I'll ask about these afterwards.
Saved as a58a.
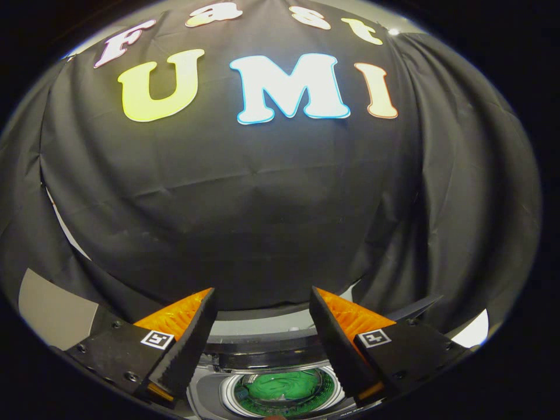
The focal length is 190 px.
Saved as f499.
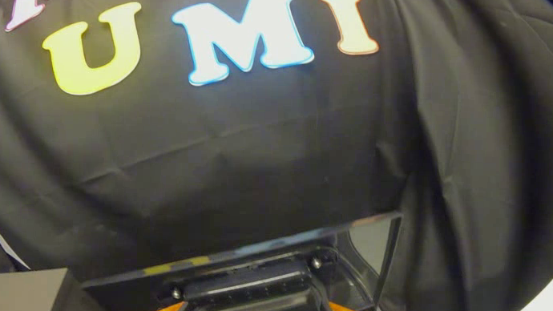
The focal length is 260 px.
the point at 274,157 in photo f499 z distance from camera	79.0 centimetres
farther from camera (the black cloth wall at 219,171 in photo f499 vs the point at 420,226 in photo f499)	the point at 420,226 in photo f499
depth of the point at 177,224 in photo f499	76.5 centimetres
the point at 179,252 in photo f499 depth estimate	79.5 centimetres
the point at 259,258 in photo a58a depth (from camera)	76.0 centimetres
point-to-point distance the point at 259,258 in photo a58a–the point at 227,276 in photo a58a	19.0 centimetres
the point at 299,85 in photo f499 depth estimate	74.6 centimetres
